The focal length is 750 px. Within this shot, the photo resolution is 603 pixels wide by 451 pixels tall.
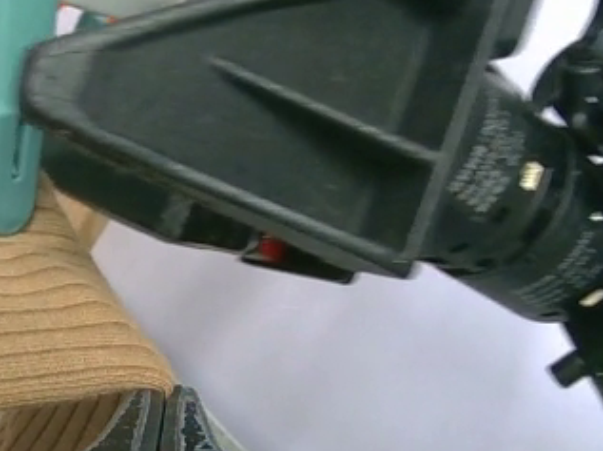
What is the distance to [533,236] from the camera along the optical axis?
0.759ft

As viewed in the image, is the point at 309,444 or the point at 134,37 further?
the point at 309,444

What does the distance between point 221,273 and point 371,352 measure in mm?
182

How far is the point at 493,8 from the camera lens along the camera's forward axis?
16.1 centimetres

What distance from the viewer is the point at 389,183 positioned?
0.159m

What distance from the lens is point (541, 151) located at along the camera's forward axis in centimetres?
22.6

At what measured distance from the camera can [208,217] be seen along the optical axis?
0.220 metres

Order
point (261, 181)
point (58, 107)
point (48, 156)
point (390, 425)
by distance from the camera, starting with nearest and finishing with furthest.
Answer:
1. point (58, 107)
2. point (261, 181)
3. point (48, 156)
4. point (390, 425)

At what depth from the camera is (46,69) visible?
0.124 metres

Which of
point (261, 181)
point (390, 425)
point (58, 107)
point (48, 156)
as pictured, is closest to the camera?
point (58, 107)

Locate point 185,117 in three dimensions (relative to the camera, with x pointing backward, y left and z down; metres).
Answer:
(-0.137, 0.021, -0.020)

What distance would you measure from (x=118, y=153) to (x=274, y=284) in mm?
664

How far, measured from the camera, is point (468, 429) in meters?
0.744

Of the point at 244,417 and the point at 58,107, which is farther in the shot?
the point at 244,417

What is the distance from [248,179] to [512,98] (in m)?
0.108

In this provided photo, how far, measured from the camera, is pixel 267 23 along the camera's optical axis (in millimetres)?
146

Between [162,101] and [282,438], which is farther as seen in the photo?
[282,438]

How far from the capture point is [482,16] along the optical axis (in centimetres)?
16.1

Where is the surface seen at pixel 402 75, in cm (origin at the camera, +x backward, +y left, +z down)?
(-16.2, -2.0, -3.1)

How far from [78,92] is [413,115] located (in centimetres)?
6.9

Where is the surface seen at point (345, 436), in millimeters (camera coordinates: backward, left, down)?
(-795, -47, 227)

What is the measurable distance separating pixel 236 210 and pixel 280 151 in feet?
0.048

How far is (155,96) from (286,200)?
0.032 m
